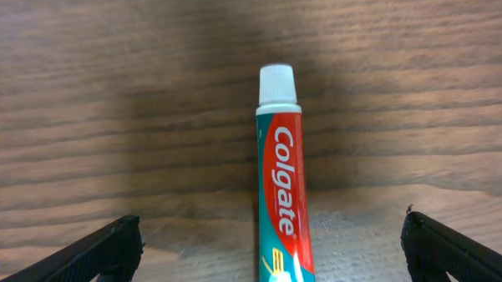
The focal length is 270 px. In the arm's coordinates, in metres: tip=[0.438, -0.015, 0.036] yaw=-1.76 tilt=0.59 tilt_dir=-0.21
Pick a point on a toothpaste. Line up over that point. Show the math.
Toothpaste: at (286, 254)
Going straight down, the gripper lands at: (263, 215)
Offset right in the picture ≈ 0.010 m
Offset up in the picture ≈ -0.016 m
Picture right, in the arm's axes = (cos(yaw), sin(yaw)) = (cos(-1.76), sin(-1.76)) = (-0.188, -0.982)
Picture up, in the arm's axes = (-sin(yaw), cos(yaw)) = (0.982, -0.188)
Move = offset right * picture right + offset up * picture up = 0.010 * (-0.188, -0.982) + (-0.016) * (0.982, -0.188) = (-0.018, -0.007) m
New position = tip + move = (0.438, -0.015) + (-0.018, -0.007) = (0.420, -0.022) m
Length of the move = sqrt((-0.018)^2 + (-0.007)^2) = 0.019 m
Lined up to begin with (within 0.02 m)? 0.019 < 0.02, so yes
